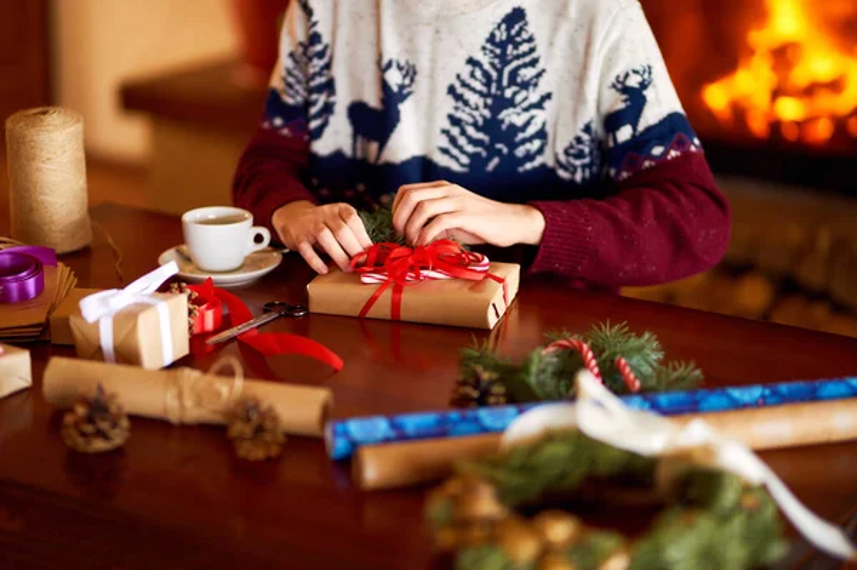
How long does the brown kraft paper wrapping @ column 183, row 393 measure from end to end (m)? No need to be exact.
0.3 m
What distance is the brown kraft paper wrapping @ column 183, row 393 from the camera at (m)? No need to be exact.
1.5 m
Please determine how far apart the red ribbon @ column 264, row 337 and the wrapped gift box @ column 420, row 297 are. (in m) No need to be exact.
0.2 m
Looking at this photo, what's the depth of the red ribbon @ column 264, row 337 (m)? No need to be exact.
1.7 m
